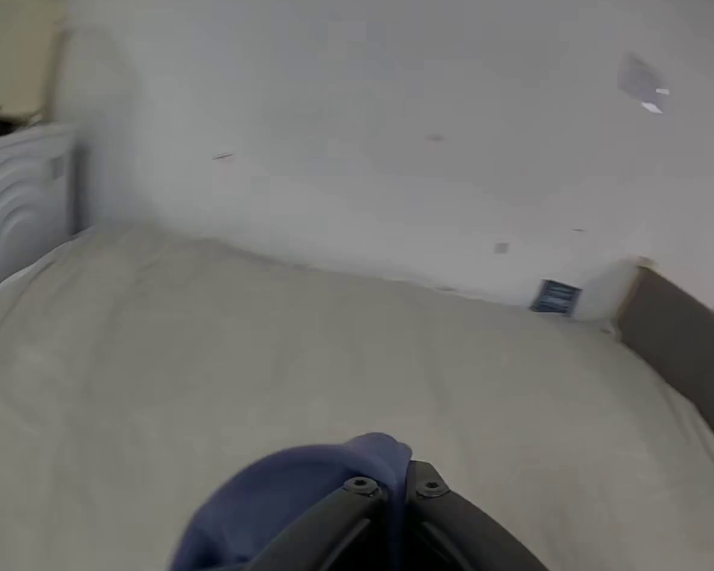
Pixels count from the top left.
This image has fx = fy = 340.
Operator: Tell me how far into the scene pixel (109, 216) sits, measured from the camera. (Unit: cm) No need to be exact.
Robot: About 112 centimetres
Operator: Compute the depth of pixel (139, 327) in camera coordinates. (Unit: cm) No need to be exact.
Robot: About 61 centimetres
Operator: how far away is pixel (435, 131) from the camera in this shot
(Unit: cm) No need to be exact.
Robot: About 97 centimetres
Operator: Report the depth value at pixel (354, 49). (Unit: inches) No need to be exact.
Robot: About 35 inches
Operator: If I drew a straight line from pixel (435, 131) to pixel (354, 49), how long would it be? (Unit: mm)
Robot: About 356 millimetres
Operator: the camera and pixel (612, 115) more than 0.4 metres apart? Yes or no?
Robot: Yes
